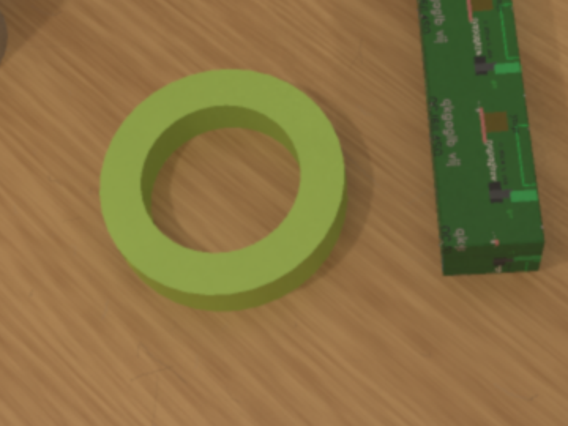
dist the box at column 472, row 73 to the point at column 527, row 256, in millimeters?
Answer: 86 mm
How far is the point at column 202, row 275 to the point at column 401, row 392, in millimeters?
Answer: 101 mm
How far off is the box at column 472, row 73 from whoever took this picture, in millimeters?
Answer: 552 mm
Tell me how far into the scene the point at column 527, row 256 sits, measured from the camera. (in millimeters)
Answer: 534 mm
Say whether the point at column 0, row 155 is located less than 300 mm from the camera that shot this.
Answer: no
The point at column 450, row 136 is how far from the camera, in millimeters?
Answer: 541 mm
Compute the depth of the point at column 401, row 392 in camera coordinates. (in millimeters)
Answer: 537 mm
